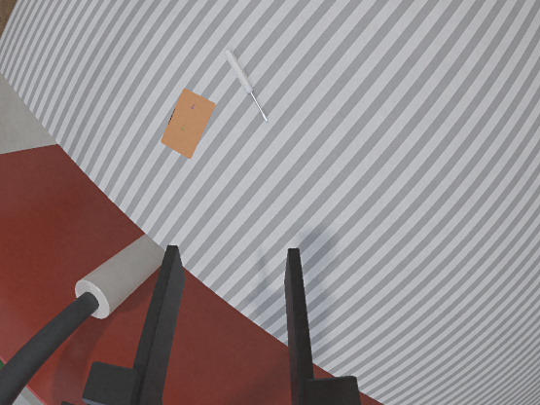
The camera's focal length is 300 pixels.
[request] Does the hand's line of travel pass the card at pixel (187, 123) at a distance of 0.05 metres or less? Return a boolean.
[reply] False
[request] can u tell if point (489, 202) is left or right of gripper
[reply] Right.
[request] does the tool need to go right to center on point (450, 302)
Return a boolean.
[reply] True
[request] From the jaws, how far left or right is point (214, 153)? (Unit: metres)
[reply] Left 0.050 metres.
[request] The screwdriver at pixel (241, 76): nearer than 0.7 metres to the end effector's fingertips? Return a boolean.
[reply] True
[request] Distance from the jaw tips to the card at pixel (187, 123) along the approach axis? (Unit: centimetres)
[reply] 29.9 centimetres.
